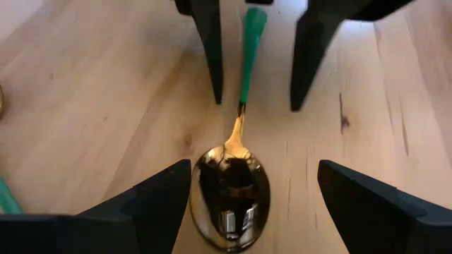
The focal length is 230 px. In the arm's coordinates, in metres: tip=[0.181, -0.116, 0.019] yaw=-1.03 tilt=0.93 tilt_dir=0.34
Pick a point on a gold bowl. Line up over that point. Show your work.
Gold bowl: at (229, 194)
Where the gripper would land: (236, 183)
Gap right in the image ≈ -0.004 m
Gap up in the image ≈ -0.006 m
Image right, in the arm's axes = (cos(yaw), sin(yaw)) = (cos(-1.03), sin(-1.03)) = (0.515, -0.857)
Image up, in the arm's axes = (-sin(yaw), cos(yaw)) = (0.857, 0.515)
Move = gap right × image right + gap up × image up = -0.004 × (0.515, -0.857) + (-0.006) × (0.857, 0.515) = (-0.007, 0.000) m
Target = tip + move = (0.181, -0.116) + (-0.007, 0.000) = (0.174, -0.116) m
Distance to move = √((-0.007)² + 0.000²) = 0.007 m
Lined up already (within 0.02 m)? 0.007 < 0.02, so yes
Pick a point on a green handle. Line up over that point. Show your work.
Green handle: at (248, 49)
Where the gripper would land: (236, 183)
Gap right in the image ≈ 0.010 m
Gap up in the image ≈ 0.106 m
Image right, in the arm's axes = (cos(yaw), sin(yaw)) = (cos(-1.03), sin(-1.03)) = (0.515, -0.857)
Image up, in the arm's axes = (-sin(yaw), cos(yaw)) = (0.857, 0.515)
Move = gap right × image right + gap up × image up = 0.010 × (0.515, -0.857) + 0.106 × (0.857, 0.515) = (0.096, 0.046) m
Target = tip + move = (0.181, -0.116) + (0.096, 0.046) = (0.277, -0.070) m
Distance to move = √(0.096² + 0.046²) = 0.106 m
Lined up already (within 0.02 m)? 0.106 ≥ 0.02, so no
